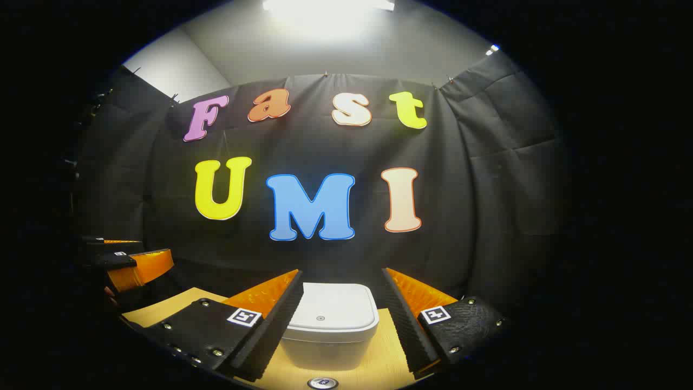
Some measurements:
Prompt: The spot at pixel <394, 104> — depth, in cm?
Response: 74 cm or so.

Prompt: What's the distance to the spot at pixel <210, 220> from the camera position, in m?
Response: It's roughly 0.58 m from the lens.

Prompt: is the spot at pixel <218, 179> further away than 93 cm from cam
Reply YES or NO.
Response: NO

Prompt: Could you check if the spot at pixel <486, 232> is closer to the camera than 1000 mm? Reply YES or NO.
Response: YES

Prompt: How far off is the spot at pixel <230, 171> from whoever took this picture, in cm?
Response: The camera is 61 cm from the spot at pixel <230, 171>.

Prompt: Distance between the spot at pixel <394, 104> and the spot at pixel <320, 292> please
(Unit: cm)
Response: 94 cm

